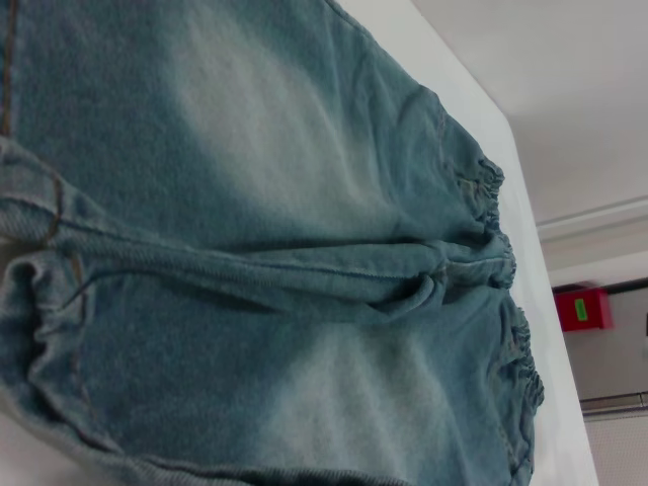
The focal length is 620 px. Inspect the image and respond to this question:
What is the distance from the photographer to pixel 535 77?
2.525 feet

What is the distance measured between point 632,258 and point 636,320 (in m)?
0.69

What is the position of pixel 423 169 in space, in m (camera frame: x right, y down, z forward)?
(0.080, -0.057, 0.465)

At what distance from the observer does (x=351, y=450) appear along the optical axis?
273 millimetres

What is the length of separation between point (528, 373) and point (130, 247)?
440mm

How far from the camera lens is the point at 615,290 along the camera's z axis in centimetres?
241.6

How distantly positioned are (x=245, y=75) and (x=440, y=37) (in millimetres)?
434

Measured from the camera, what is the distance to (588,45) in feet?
2.32

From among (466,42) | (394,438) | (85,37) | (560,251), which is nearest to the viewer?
(85,37)

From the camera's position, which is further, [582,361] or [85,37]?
[582,361]

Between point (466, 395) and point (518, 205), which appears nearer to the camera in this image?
point (466, 395)

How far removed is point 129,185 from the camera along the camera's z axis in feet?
0.66

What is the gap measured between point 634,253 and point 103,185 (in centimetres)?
180.5

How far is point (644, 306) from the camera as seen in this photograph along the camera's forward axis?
235.0cm

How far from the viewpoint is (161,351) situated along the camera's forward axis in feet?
0.63

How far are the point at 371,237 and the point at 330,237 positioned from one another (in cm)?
4.2

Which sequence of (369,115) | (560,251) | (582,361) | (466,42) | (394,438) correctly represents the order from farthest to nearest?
(582,361) > (560,251) > (466,42) > (369,115) > (394,438)

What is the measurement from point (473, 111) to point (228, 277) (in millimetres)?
573

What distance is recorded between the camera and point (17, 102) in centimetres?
17.2

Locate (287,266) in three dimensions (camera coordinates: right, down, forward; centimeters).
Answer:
(-1.0, 0.7, 20.9)

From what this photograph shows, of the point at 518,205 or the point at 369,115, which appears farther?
the point at 518,205

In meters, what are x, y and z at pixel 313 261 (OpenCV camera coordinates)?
(-0.001, 0.006, 0.224)

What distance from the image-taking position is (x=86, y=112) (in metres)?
0.19
